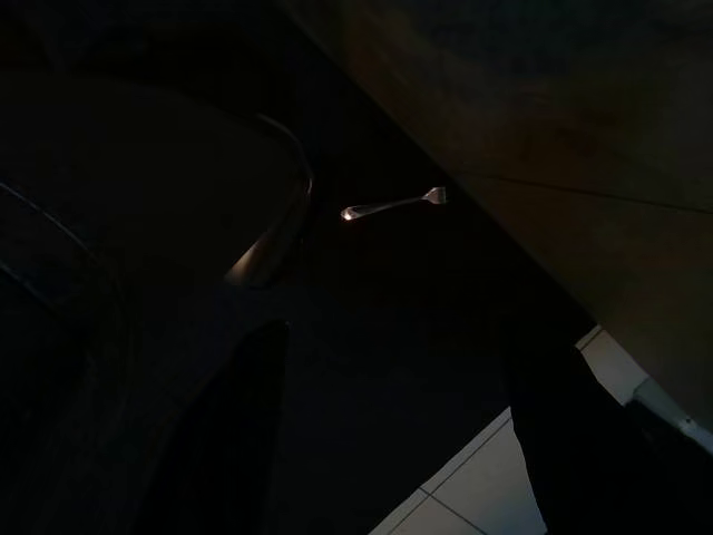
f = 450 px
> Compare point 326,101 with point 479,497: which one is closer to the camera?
Point 326,101 is nearer the lens.
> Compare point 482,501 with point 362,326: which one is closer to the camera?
Point 362,326 is nearer the lens.
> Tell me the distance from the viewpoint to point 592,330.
About 666 mm.
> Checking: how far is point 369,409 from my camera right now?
It's roughly 654 mm from the lens.
